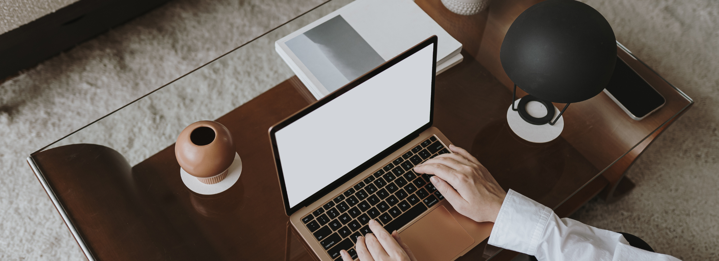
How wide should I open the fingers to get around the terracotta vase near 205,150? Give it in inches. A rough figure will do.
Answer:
4 in wide.
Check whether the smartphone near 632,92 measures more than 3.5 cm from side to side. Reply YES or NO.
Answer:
YES
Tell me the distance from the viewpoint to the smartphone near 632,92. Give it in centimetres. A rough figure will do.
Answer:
About 104 cm.
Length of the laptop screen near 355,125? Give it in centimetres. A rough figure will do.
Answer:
It's 27 cm long.
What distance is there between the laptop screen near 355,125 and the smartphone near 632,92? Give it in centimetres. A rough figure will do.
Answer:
The distance is about 53 cm.
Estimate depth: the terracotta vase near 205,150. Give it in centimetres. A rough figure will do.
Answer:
85 cm from the camera.
